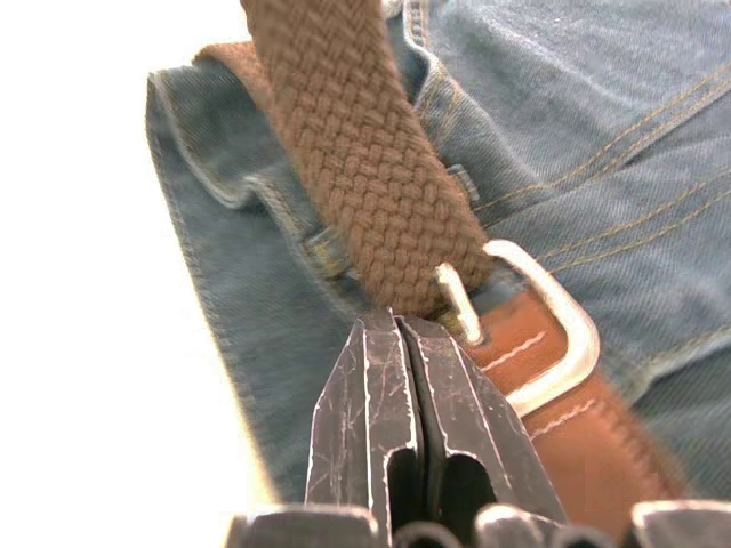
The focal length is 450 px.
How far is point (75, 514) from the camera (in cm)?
10.4
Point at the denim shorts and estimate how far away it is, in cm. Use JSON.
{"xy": [577, 117], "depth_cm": 16.1}
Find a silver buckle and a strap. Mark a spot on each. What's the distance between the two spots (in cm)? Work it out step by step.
Silver buckle: pixel (569, 371), depth ~ 9.1 cm
Strap: pixel (374, 177), depth ~ 10.4 cm
Gap across the image ~ 5.8 cm
Depth gap = 10.4 - 9.1 = 1.3 cm
Total distance = sqrt(gap across the image**2 + depth gap**2) = sqrt(5.8**2 + 1.3**2) = 5.9 cm
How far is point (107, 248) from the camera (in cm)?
14.9
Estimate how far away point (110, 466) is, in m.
0.109
